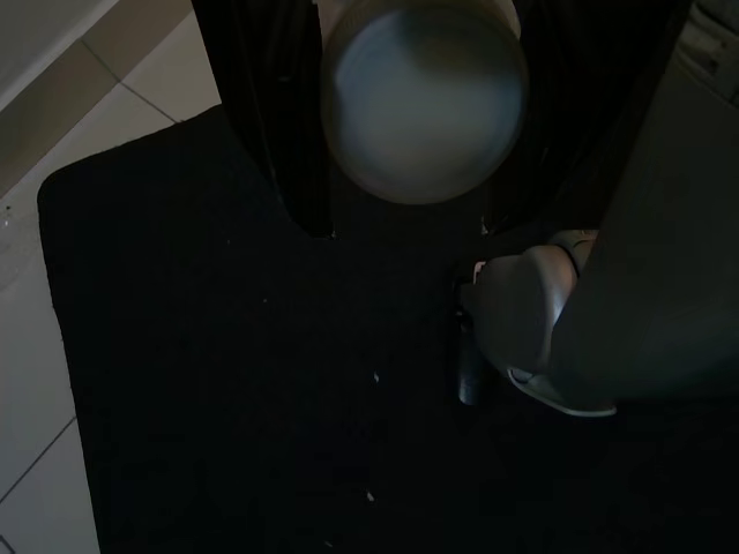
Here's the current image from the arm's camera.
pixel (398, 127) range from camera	83mm
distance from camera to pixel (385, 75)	77mm
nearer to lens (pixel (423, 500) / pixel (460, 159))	pixel (460, 159)
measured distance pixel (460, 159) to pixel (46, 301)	712mm
